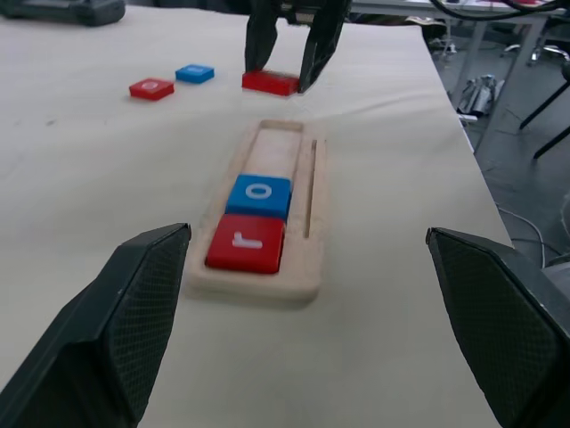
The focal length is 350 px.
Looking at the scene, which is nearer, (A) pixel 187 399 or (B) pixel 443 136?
(A) pixel 187 399

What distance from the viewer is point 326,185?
0.202 metres

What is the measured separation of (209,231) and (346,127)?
0.520 feet

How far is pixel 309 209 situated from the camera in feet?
0.611

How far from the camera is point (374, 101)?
328 mm

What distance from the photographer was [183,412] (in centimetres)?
9.6

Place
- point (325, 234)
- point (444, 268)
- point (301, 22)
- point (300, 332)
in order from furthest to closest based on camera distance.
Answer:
point (301, 22)
point (325, 234)
point (300, 332)
point (444, 268)

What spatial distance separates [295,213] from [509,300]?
4.74 inches

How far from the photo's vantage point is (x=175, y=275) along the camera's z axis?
91 mm

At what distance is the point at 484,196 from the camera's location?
8.74 inches

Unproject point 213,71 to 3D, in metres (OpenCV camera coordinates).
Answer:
(-0.073, -0.148, 0.355)

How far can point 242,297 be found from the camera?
150 millimetres

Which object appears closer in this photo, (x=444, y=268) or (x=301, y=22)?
(x=444, y=268)

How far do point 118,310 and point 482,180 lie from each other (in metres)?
0.244

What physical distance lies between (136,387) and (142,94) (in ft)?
0.976

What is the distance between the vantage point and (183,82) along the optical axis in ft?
1.136

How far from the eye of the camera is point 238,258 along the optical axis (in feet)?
0.483

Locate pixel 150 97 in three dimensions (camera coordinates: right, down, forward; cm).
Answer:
(-11.9, -10.5, 30.7)

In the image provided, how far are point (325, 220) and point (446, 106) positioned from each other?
228 millimetres

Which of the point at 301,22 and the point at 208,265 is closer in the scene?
the point at 208,265

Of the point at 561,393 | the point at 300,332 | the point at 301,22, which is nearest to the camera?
the point at 561,393

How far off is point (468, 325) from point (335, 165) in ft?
0.546

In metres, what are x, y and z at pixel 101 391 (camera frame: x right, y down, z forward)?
(-0.032, 0.031, 0.060)
